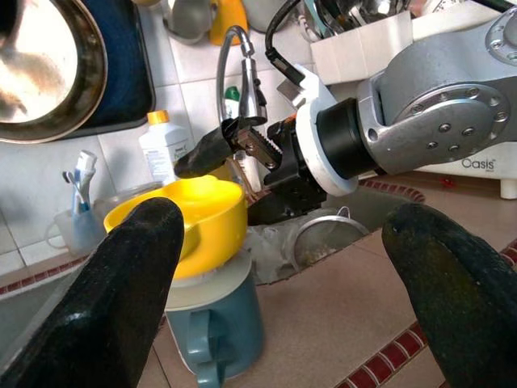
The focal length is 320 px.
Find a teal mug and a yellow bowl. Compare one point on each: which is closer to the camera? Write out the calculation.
Teal mug: at (218, 335), depth ≈ 25.3 cm
Yellow bowl: at (211, 202), depth ≈ 29.5 cm
Depths: 25.3 < 29.5
Closer to the camera: teal mug
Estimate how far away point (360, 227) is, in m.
0.689
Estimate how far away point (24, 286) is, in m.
0.544
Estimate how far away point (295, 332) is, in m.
0.325
